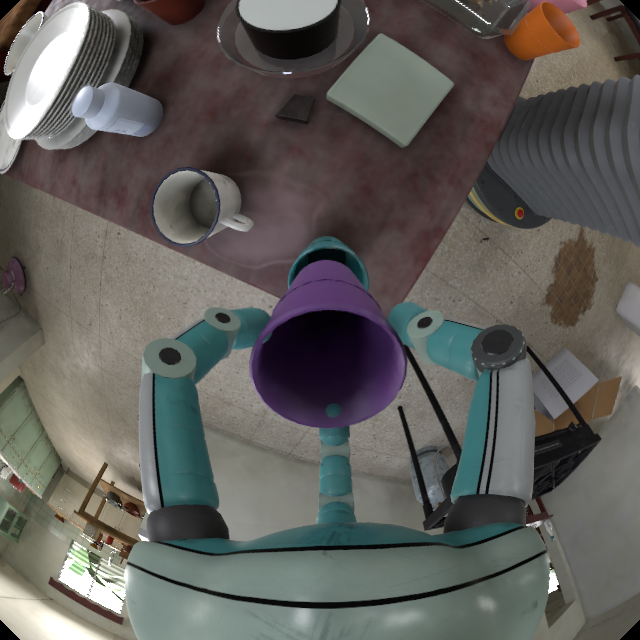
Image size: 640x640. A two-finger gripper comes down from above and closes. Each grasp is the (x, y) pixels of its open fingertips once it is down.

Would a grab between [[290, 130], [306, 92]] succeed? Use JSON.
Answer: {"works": true}

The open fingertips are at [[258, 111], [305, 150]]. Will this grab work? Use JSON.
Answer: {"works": false, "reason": "slips"}

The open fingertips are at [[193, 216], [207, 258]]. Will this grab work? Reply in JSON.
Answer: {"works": true}

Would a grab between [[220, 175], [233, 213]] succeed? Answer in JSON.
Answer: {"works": false, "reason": "too_narrow"}

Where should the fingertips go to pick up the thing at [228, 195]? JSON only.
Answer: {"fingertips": [[210, 163], [218, 241]]}

